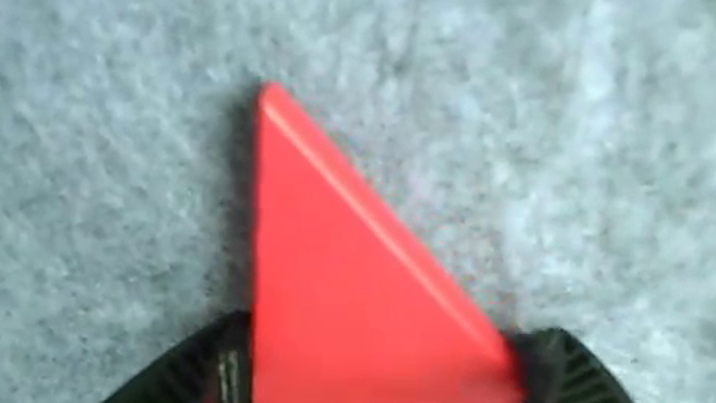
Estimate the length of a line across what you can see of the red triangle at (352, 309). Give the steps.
True span ≈ 3.6 cm
Opposite edges: (255, 306), (482, 314)
Span in pixels = √((482 − 255)² + (314 − 306)²) = 227 px
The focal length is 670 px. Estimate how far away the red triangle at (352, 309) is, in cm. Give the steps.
Depth = focal length × true span / span in pixels = 670 × 3.6 / 227 = 10.6 cm
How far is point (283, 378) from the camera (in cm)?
11.5
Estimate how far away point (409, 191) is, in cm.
10.3
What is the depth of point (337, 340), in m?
0.109
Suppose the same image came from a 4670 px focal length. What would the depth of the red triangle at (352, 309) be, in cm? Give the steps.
Depth = focal length × true span / span in pixels = 4670 × 3.6 / 227 = 74.1 cm
